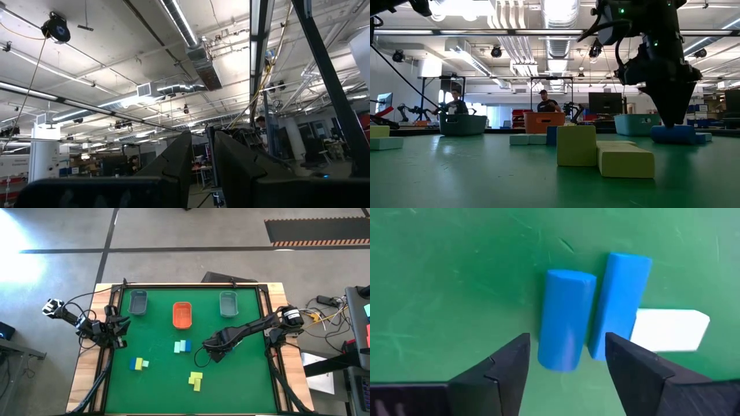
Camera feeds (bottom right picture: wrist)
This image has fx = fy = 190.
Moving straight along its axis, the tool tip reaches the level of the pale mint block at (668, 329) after 3.3 cm.
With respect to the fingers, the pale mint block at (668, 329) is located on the right.
